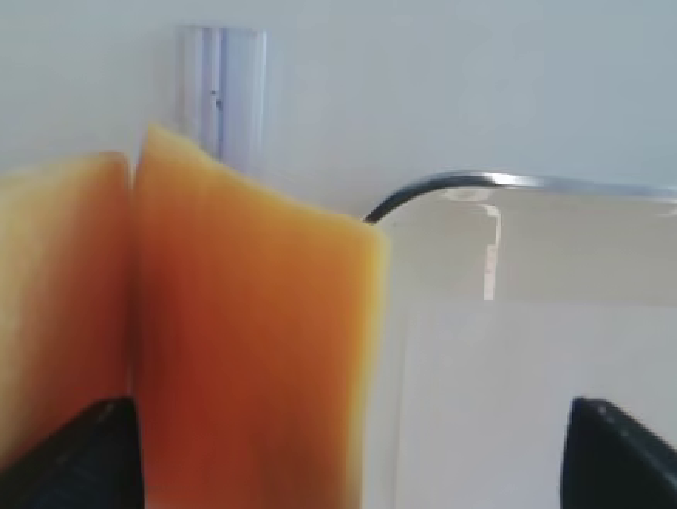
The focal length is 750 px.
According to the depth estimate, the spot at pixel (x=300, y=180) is eighteen centimetres from the camera.
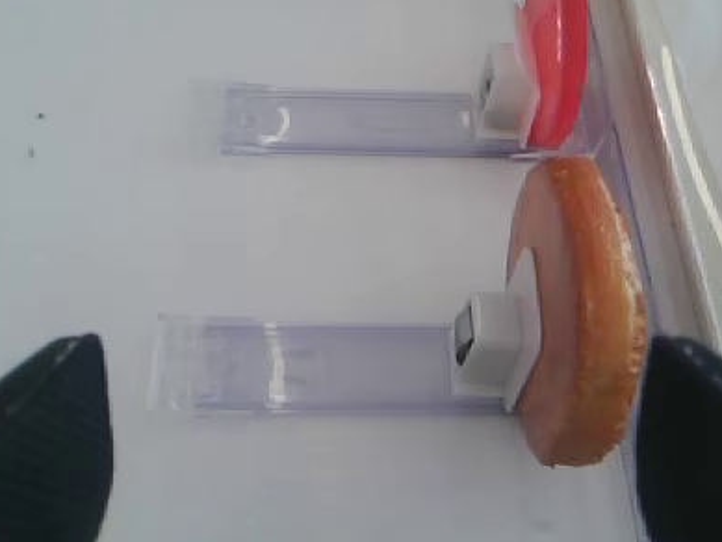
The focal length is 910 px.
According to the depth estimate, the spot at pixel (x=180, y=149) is thirty-eight centimetres from the camera.
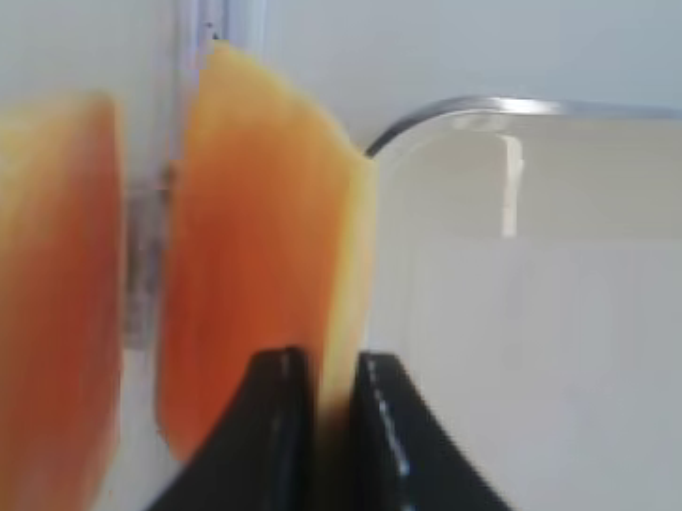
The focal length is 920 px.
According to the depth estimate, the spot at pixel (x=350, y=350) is eleven centimetres from the camera.
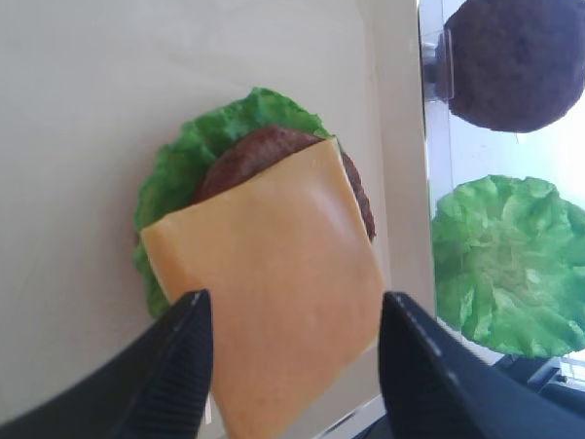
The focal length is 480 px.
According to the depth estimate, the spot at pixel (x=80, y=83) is seventeen centimetres from the camera.
